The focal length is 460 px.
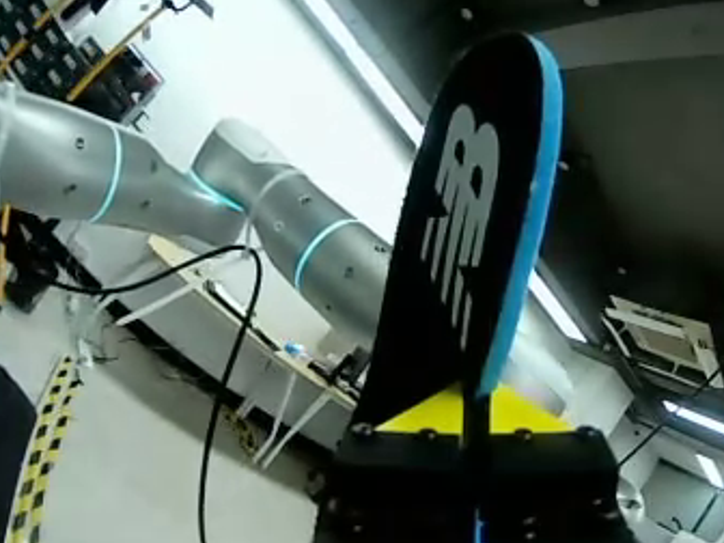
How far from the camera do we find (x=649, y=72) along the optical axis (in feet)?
6.62

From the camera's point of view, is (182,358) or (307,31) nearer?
(307,31)

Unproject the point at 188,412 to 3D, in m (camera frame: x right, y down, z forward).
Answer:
(-1.192, 0.938, 2.776)

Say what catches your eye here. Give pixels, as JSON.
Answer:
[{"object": "insole", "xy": [464, 235]}]

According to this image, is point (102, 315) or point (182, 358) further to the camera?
point (182, 358)

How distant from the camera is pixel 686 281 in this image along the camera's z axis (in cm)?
307.9

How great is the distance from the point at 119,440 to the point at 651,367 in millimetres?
4375

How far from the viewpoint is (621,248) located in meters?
3.55

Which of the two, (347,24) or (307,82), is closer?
(347,24)

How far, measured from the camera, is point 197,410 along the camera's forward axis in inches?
114.41

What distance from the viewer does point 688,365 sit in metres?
3.08

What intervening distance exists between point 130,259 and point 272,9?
1956 millimetres

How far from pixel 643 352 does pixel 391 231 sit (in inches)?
107.16

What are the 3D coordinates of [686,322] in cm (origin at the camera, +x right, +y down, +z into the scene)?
(232.6, 44.5, 269.8)

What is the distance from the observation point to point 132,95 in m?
2.27

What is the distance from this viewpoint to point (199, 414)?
287.2cm

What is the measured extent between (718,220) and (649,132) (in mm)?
809

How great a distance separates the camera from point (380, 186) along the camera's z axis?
11.015 feet
